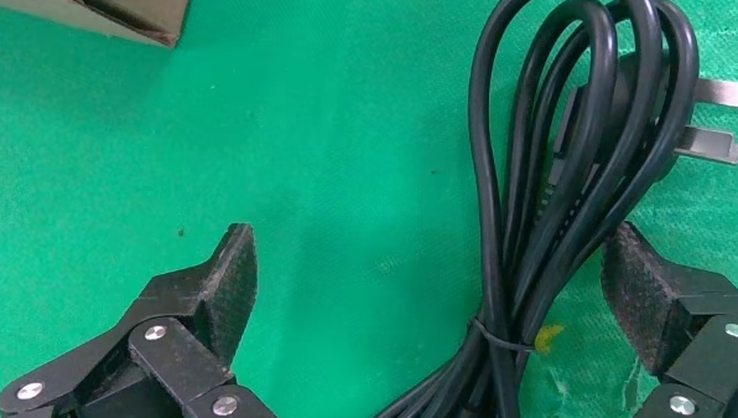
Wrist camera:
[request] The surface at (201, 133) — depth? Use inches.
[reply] approximately 9.0 inches
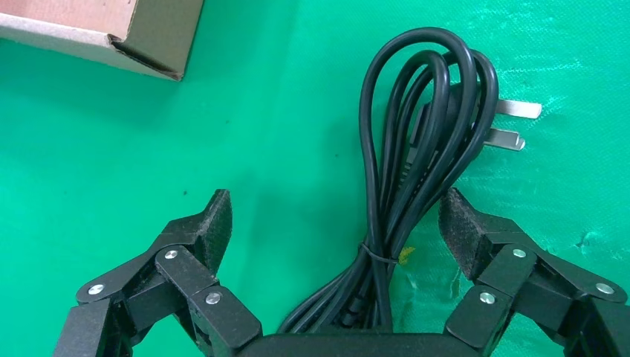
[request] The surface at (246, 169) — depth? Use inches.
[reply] approximately 8.4 inches
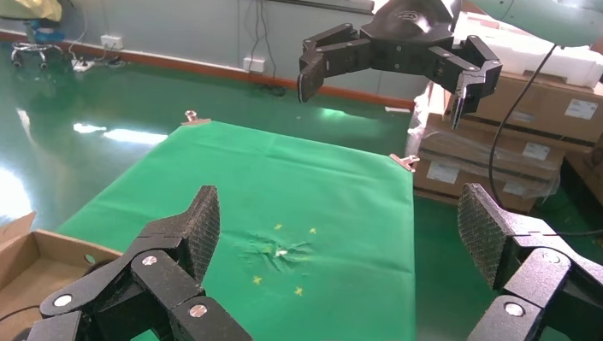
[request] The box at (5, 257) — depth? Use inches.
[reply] approximately 20.6 inches
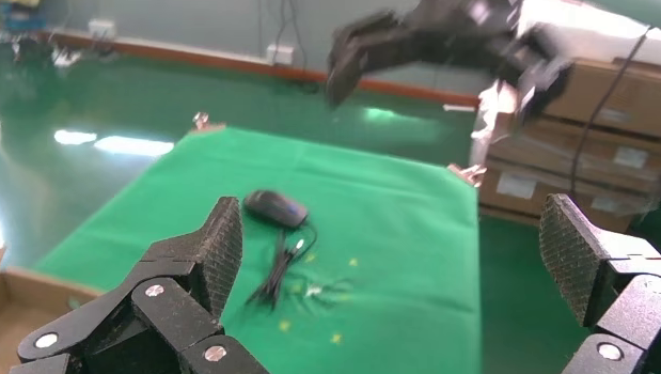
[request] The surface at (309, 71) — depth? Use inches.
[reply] approximately 119.2 inches
